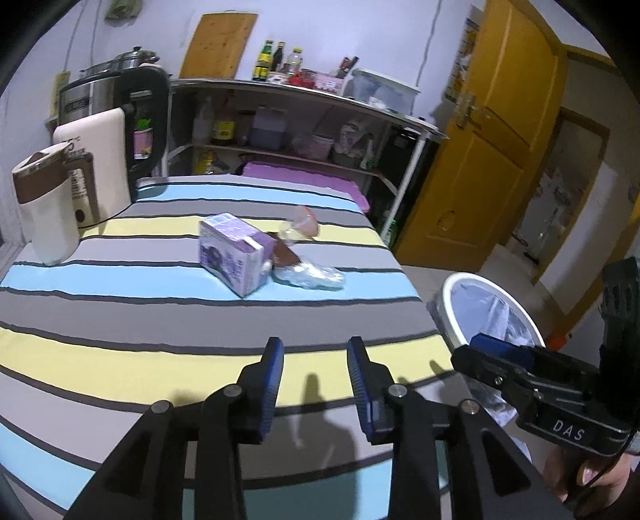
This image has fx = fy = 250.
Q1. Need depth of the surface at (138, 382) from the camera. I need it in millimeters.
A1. 135 mm

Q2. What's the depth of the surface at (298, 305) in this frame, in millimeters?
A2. 236 mm

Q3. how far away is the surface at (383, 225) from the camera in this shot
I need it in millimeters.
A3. 1122 mm

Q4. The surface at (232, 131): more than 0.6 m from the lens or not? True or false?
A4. true

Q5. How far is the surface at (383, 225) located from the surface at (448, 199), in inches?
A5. 14.6 in

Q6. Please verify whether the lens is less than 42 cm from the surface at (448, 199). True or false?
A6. false

